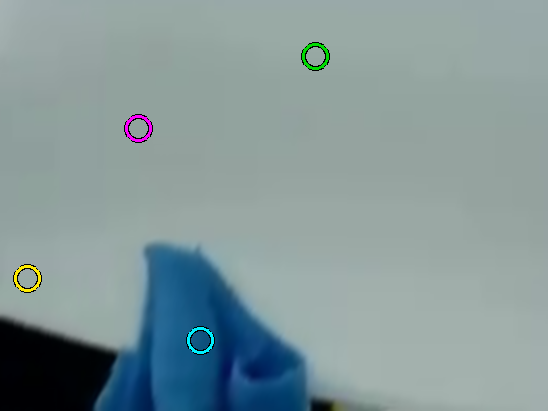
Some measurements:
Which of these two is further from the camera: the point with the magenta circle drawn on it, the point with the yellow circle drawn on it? point with the magenta circle drawn on it
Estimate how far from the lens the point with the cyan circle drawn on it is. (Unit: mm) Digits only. 113
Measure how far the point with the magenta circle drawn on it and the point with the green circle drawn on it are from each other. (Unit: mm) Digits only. 84
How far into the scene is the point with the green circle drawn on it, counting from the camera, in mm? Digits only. 188
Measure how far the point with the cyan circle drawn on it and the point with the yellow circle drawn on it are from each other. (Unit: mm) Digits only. 91
